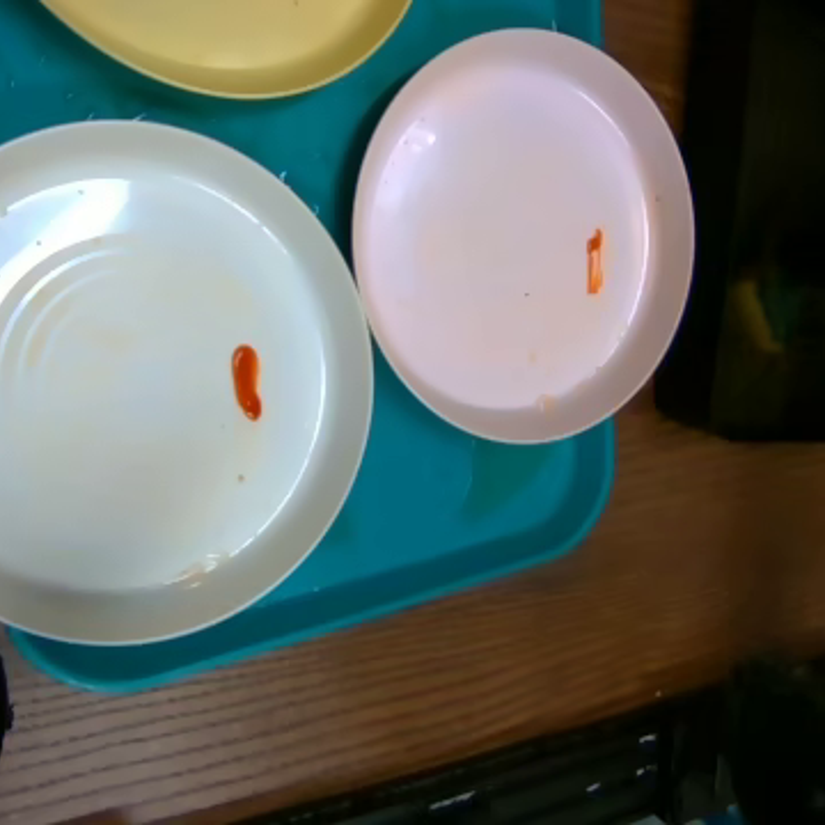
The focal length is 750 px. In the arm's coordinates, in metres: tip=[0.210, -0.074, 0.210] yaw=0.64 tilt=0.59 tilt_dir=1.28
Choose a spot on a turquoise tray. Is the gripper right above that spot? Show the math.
Turquoise tray: at (535, 516)
Spot straight below the gripper: (95, 446)
Gap right in the image ≈ 0.222 m
Gap up in the image ≈ -0.055 m
Image right, in the arm's axes = (cos(yaw), sin(yaw)) = (cos(0.64), sin(0.64)) = (0.802, 0.597)
Image up, in the arm's axes = (-sin(yaw), cos(yaw)) = (-0.597, 0.802)
Move = gap right * image right + gap up * image up = 0.222 * (0.802, 0.597) + (-0.055) * (-0.597, 0.802) = (0.211, 0.088) m
Target = tip + move = (0.210, -0.074) + (0.211, 0.088) = (0.421, 0.014) m
Distance to move = sqrt(0.211^2 + 0.088^2) = 0.229 m
Lined up (within 0.02 m)? 0.229 >= 0.02, so no
